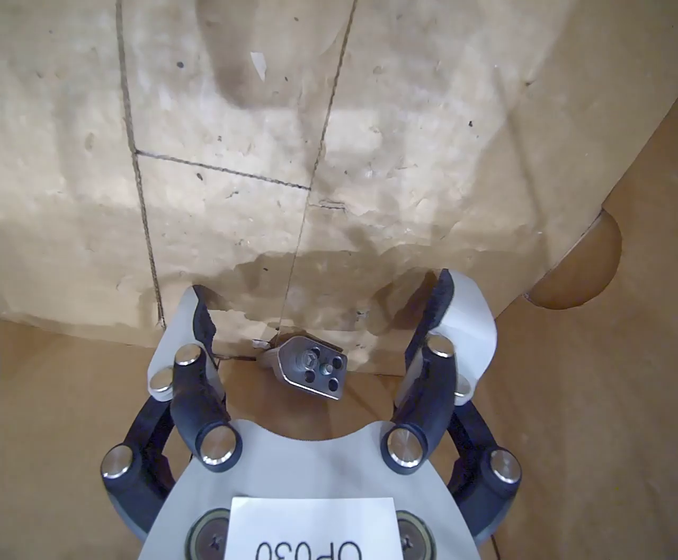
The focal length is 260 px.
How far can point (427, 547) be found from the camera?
0.514 ft

